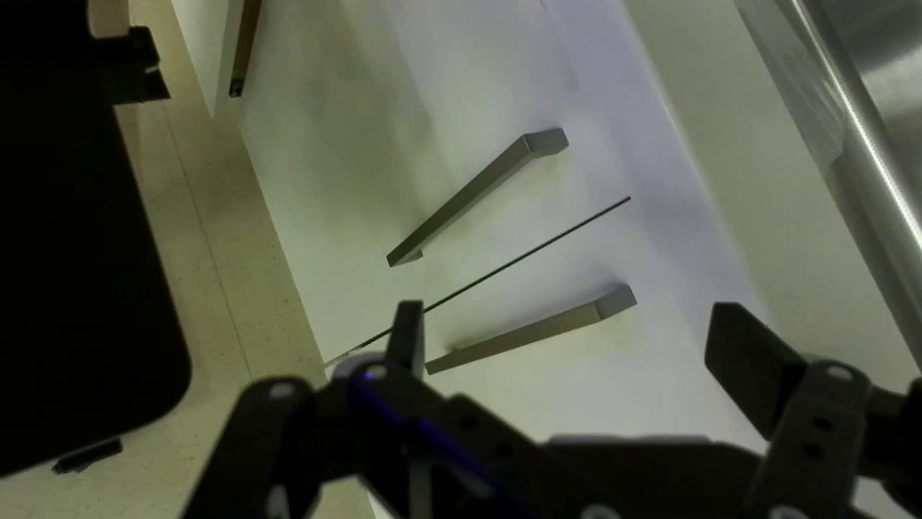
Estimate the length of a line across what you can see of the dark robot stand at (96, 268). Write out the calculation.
Real size: about 18.4 cm
Edge pixels: (96, 35), (96, 445)
Size in the image = 445 - 35 = 410 px
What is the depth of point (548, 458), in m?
0.08
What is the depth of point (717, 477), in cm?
8.7
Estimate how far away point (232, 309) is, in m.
0.97
